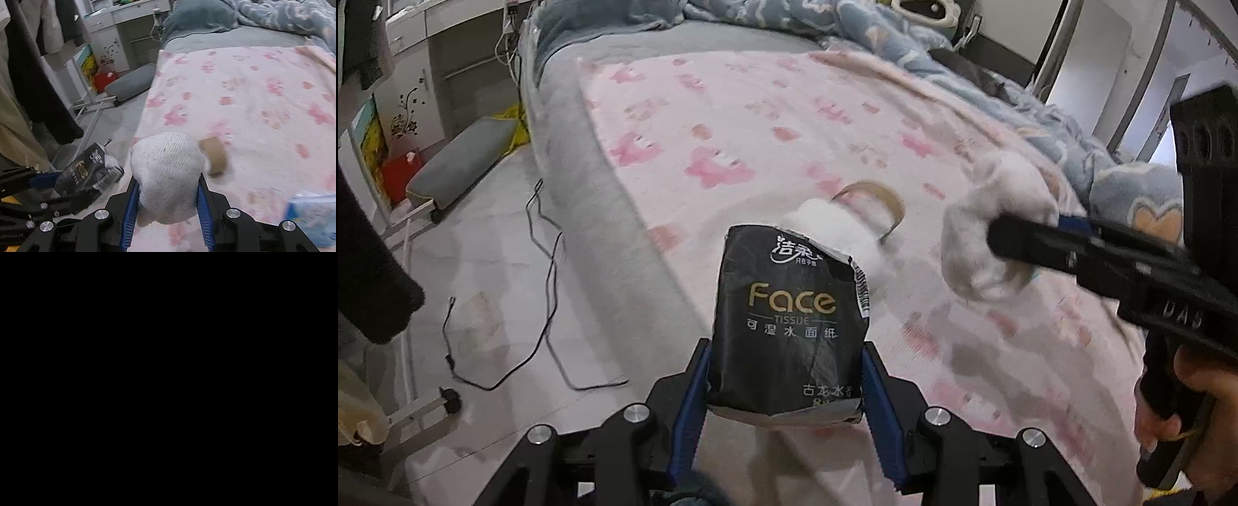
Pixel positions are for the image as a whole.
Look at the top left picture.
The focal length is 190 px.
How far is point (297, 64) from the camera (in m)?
0.405
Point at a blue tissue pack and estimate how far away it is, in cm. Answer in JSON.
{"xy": [318, 214], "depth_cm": 11.3}
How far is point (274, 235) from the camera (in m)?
0.062
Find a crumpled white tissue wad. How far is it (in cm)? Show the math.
Location: (166, 170)
Edges: (137, 182), (200, 174)
Span in pixels = √((200 − 137)² + (182 − 174)²) = 64 px
True span ≈ 3.5 cm
Distance from the camera = focal length × true span / span in pixels = 190 × 3.5 / 64 = 10.4 cm
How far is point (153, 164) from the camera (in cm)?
9.8
